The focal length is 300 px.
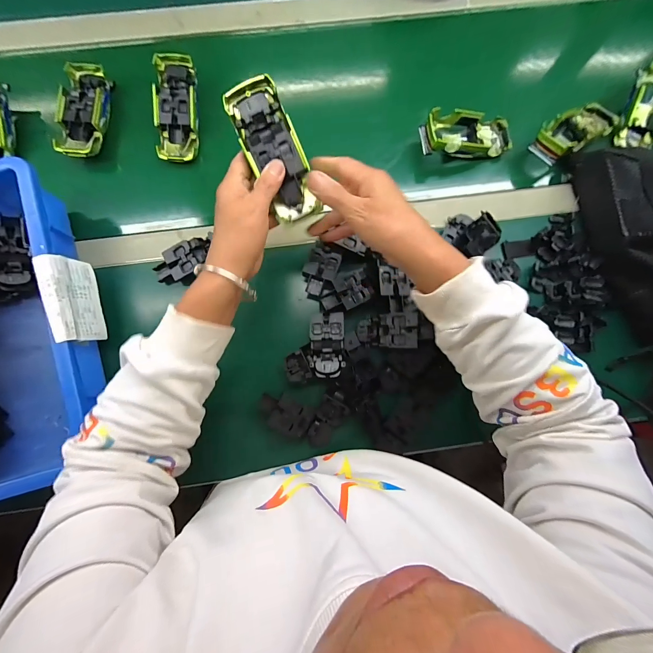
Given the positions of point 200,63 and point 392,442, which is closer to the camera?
point 392,442

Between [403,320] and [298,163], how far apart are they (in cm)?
21.1

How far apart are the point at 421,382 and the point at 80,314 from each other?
419 mm

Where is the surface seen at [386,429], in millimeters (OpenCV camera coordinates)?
(77, 131, 387)

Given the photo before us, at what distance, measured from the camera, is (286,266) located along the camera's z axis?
48.6 cm

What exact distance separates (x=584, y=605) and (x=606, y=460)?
0.346 ft

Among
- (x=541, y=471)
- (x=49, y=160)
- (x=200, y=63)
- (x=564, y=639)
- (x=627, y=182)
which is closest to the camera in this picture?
(x=564, y=639)

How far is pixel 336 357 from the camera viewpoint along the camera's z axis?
1.275 feet

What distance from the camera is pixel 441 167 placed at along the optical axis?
0.46m

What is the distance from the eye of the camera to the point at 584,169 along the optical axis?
41.9cm

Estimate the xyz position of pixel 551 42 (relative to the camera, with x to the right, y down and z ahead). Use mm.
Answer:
(450, -568, 610)

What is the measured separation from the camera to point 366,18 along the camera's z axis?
477 mm

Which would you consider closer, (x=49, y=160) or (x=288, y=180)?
(x=288, y=180)

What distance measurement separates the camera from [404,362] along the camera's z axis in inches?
15.21

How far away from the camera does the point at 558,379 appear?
0.26 meters

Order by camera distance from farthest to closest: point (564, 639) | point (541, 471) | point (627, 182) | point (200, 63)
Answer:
point (200, 63)
point (627, 182)
point (541, 471)
point (564, 639)

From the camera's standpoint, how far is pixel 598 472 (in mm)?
228

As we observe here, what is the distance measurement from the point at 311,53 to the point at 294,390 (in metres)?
0.82

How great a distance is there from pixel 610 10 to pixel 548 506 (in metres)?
0.82

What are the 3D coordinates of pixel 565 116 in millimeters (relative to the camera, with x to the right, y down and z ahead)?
(333, -293, 425)

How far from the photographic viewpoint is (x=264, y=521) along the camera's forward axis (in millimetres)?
243

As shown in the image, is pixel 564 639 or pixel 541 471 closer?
pixel 564 639

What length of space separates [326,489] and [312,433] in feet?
0.38
